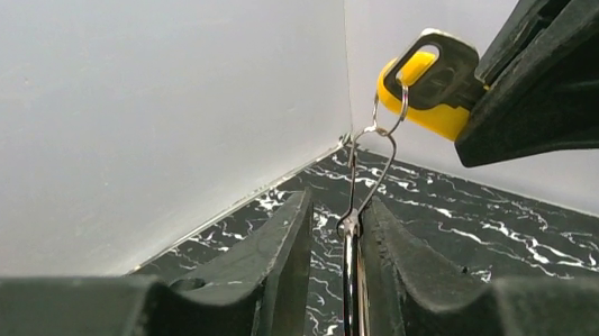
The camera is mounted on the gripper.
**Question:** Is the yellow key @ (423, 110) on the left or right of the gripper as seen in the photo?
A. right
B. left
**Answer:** A

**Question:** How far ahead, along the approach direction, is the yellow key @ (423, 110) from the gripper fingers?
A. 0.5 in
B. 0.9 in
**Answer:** A

